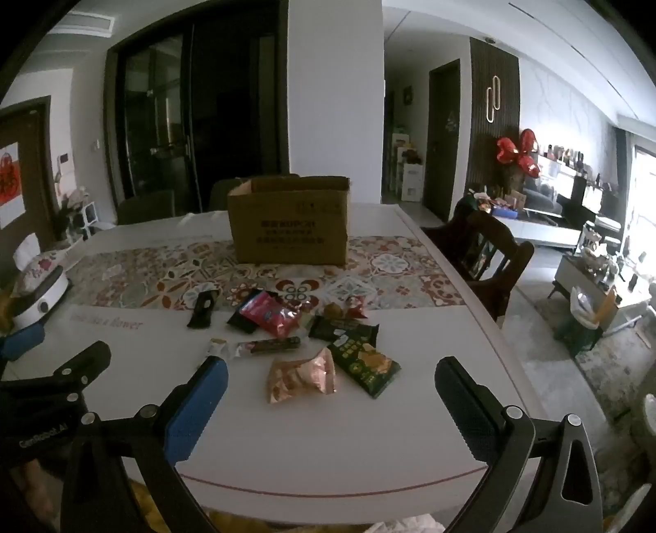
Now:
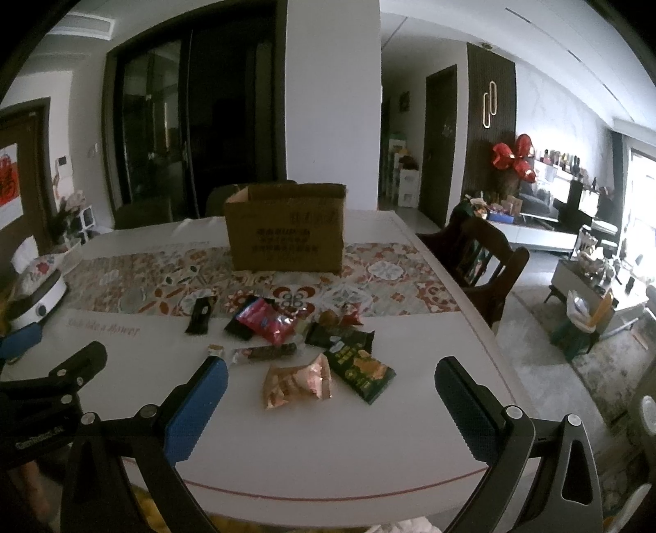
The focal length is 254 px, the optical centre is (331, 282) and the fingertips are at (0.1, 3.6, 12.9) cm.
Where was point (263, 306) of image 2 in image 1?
[267, 299]
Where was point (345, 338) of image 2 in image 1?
[349, 331]
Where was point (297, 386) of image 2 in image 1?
[300, 380]
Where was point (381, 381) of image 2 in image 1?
[386, 375]
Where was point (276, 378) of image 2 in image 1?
[279, 372]
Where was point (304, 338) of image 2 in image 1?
[308, 331]
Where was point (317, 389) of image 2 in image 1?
[321, 383]
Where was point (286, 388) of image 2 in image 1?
[290, 382]
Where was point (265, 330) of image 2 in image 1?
[269, 323]
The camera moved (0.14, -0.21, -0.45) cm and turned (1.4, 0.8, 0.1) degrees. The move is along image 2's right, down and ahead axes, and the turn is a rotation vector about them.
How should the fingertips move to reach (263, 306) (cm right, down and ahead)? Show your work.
In image 1: (267, 299)
Lens distortion: small
With the camera's turn undone = (267, 299) rotated by (-1.4, -0.8, -0.1) degrees = (263, 305)
Disparity in y = 305 - 306 = -1 px, too small to triangulate
Estimated depth ≈ 36.9 cm
Right of the camera ≈ -10.2 cm
Down from the camera ≈ 3.6 cm
From the fingertips = (right, down, depth) - fingertips = (-10.2, 3.6, 36.9) - (0.1, 3.6, 12.9) = (-10.3, 0.0, 24.0) cm
Between the fingers? no
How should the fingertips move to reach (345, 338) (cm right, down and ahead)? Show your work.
In image 1: (349, 331)
Lens distortion: small
With the camera's turn undone = (349, 331) rotated by (-1.4, -0.8, -0.1) degrees = (346, 337)
Disparity in x = 346 - 345 = 1 px, too small to triangulate
Estimated depth ≈ 32.2 cm
Right of the camera = (x - centre x) · depth / focal length = (345 - 331) · 32.2 / 254 = 1.8 cm
Down from the camera = (y - centre y) · depth / focal length = (338 - 282) · 32.2 / 254 = 7.1 cm
From the fingertips = (right, down, depth) - fingertips = (1.8, 7.1, 32.2) - (0.1, 3.6, 12.9) = (1.7, 3.5, 19.3) cm
Between the fingers? no
